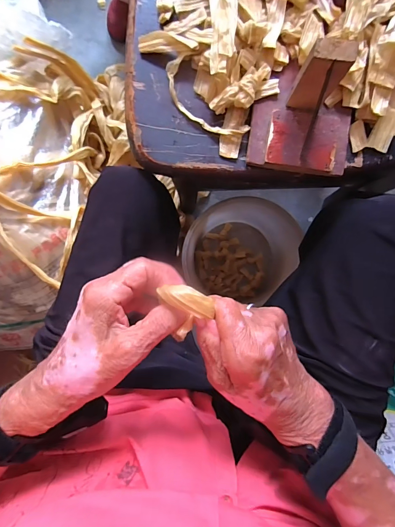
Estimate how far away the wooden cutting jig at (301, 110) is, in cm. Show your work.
Endpoints: (319, 39), (304, 174)
True span ≈ 14.7 cm
Apparent span = √((319 − 304)² + (174 − 39)²) = 136 px
Focal length ≈ 310 px
Depth = focal length × true span / apparent span = 310 × 14.7 / 136 = 33.5 cm
